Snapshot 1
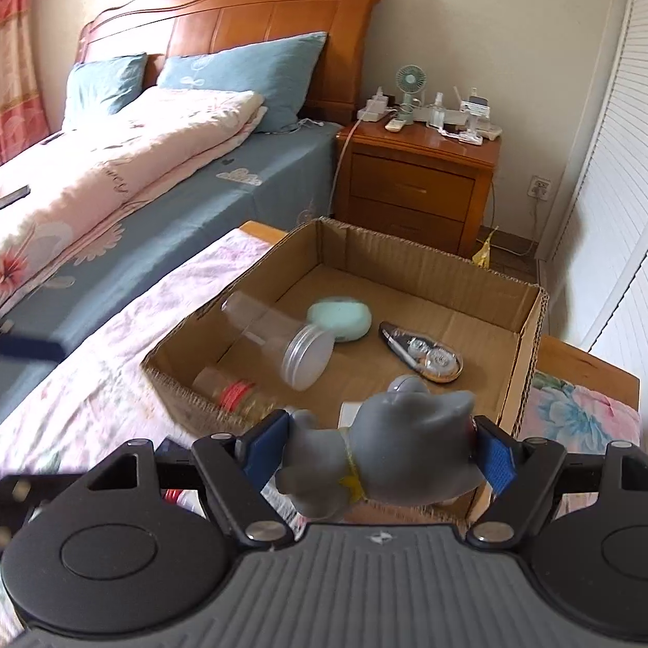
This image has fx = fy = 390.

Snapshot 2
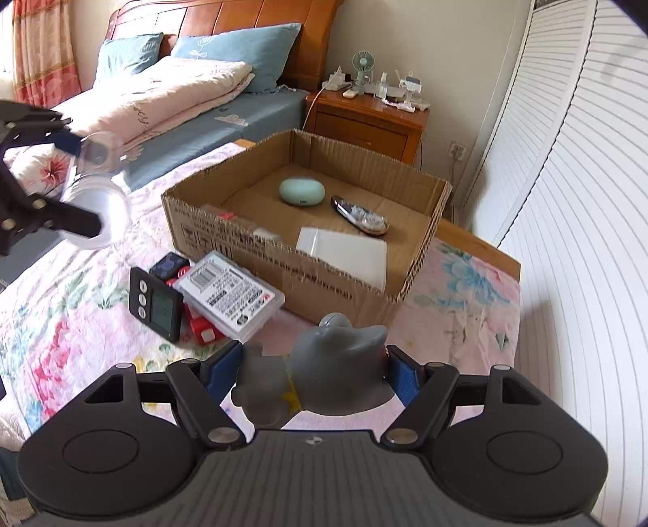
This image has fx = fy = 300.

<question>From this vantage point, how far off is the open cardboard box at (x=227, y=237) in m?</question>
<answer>0.257</answer>
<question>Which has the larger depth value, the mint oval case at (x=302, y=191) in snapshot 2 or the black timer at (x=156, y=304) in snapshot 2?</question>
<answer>mint oval case</answer>
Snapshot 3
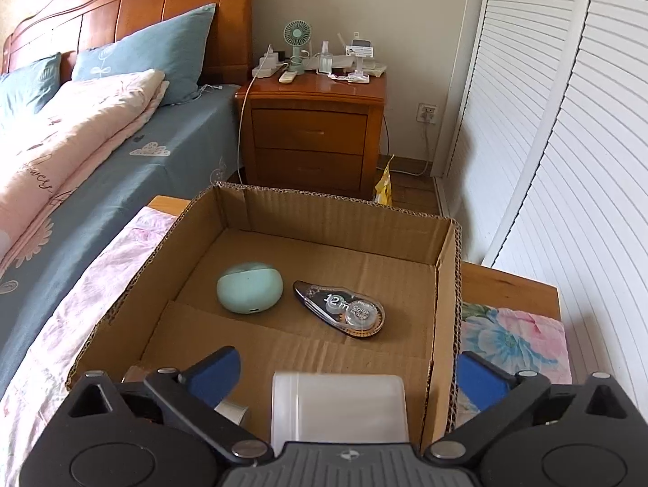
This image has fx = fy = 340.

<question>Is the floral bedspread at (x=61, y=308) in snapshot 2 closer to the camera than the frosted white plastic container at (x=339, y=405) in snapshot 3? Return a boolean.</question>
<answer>False</answer>
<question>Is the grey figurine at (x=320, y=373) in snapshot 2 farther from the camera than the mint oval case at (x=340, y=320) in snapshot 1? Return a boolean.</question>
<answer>False</answer>
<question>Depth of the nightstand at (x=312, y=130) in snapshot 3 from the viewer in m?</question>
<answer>1.005</answer>
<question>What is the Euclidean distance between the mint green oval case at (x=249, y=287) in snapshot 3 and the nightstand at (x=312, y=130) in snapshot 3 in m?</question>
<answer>0.862</answer>
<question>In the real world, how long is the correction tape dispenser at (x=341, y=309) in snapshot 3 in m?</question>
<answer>0.084</answer>
